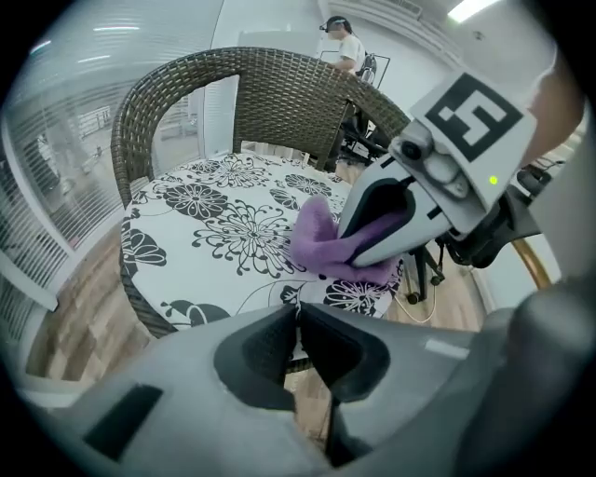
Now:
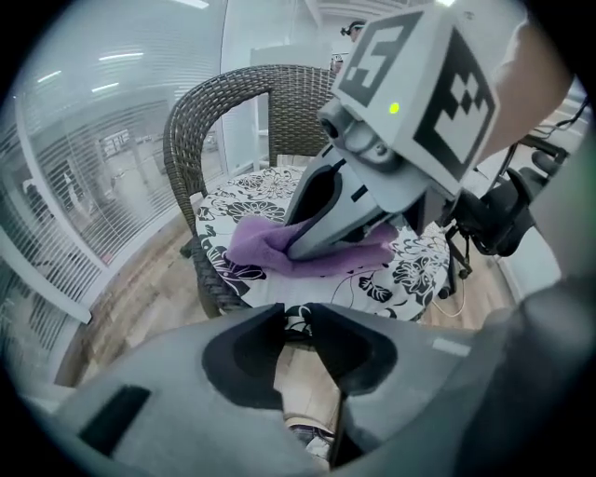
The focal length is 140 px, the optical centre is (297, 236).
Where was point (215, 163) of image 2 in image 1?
[194, 147]
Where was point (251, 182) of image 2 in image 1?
[206, 167]
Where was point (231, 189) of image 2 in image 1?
[180, 174]
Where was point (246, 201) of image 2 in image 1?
[191, 184]
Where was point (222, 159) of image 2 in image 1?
[200, 144]
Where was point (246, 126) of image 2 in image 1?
[229, 111]
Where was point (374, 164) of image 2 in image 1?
moved
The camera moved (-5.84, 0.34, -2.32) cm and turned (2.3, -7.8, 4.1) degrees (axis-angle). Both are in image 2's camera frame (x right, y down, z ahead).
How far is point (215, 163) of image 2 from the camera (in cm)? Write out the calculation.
In image 1: (194, 147)
Lens distortion: too large to triangulate
Depth by eye ≈ 96.3 cm
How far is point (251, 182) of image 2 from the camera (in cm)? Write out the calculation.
In image 1: (206, 167)
Lens distortion: too large to triangulate
Depth by eye ≈ 28.3 cm
